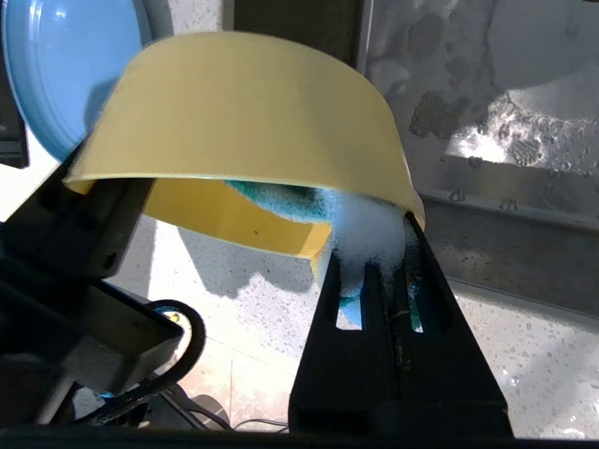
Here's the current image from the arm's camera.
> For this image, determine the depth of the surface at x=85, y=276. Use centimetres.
Looks like 16.3 cm.
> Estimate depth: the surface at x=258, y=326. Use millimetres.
The surface at x=258, y=326 sits about 342 mm away.
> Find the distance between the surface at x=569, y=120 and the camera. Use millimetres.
About 352 mm from the camera.
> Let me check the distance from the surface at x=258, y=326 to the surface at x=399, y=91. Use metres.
About 0.287 m apart.
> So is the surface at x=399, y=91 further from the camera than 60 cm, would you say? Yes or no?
No.
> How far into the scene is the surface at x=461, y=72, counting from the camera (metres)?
0.396 m from the camera.
